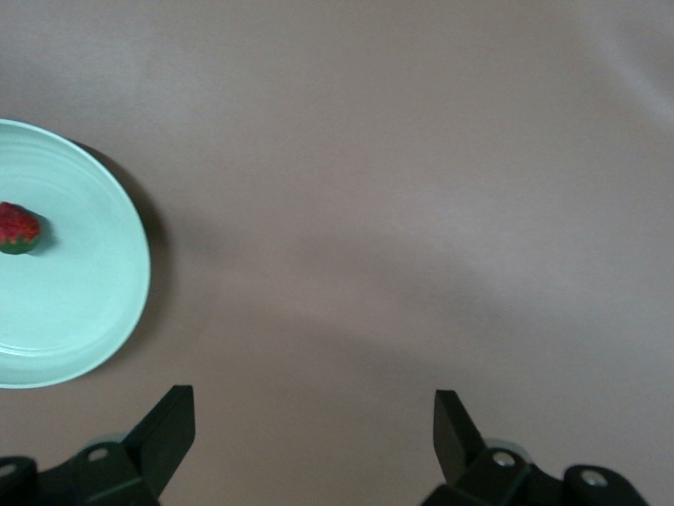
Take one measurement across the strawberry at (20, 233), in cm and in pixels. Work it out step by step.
True size: about 3.4 cm
Opposite edges: (20, 207), (20, 253)
Size in the image = 253 - 207 = 46 px
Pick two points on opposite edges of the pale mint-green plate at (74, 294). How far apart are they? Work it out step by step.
True size: about 17.5 cm
Opposite edges: (74, 144), (74, 377)
Size in the image = 377 - 144 = 233 px
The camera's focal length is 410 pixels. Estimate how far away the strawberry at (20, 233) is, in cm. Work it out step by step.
Depth = focal length * true size / size in the image = 410 * 3.4 / 46 = 30.3 cm
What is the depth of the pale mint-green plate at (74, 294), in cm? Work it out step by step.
Depth = focal length * true size / size in the image = 410 * 17.5 / 233 = 30.8 cm
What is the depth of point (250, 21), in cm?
30.2
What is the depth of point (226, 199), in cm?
32.4
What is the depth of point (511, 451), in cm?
10.6
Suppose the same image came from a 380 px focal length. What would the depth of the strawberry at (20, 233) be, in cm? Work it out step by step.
Depth = focal length * true size / size in the image = 380 * 3.4 / 46 = 28.1 cm
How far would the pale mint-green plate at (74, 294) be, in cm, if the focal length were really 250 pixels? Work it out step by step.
Depth = focal length * true size / size in the image = 250 * 17.5 / 233 = 18.8 cm
